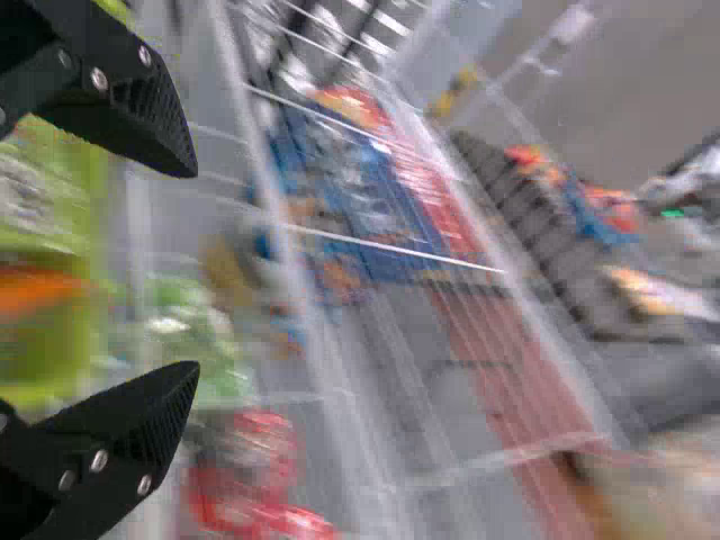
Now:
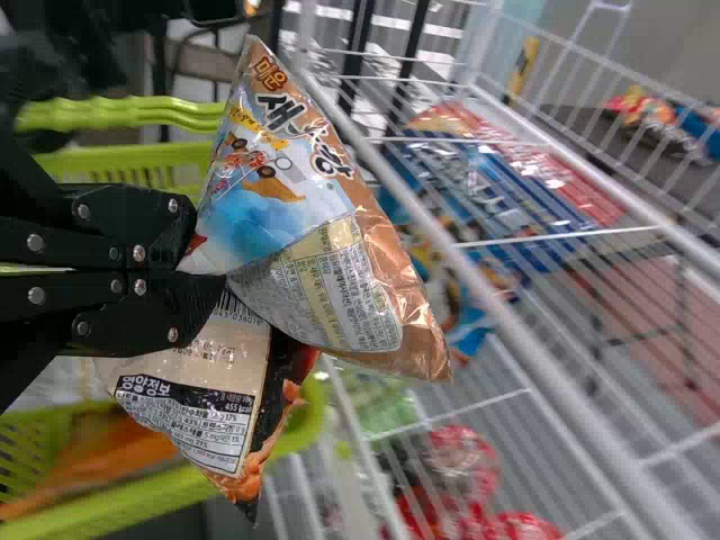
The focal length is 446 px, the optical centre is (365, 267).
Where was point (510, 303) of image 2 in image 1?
[352, 306]
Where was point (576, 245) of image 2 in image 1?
[430, 267]
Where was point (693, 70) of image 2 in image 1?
[581, 150]
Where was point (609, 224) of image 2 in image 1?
[463, 256]
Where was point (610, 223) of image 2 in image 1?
[465, 256]
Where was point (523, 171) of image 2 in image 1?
[405, 181]
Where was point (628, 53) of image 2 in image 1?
[539, 114]
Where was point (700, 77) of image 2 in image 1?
[584, 157]
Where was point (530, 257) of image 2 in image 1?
[384, 265]
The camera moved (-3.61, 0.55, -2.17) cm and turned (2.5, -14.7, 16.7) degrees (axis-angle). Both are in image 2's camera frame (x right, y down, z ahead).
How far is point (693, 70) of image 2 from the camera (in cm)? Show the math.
Same point in image 1: (581, 150)
Lens distortion: small
With the camera's turn undone = (581, 150) rotated by (-2.5, 14.7, -16.7) degrees = (689, 69)
Parallax in x = 689 - 693 = -4 px, too small to triangulate
Depth ≈ 156.9 cm
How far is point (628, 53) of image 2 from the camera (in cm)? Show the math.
Same point in image 1: (539, 114)
Lens distortion: small
With the camera's turn undone = (539, 114) rotated by (-2.5, 14.7, -16.7) degrees = (624, 51)
Parallax in x = 624 - 628 = -4 px, too small to triangulate
Depth ≈ 160.5 cm
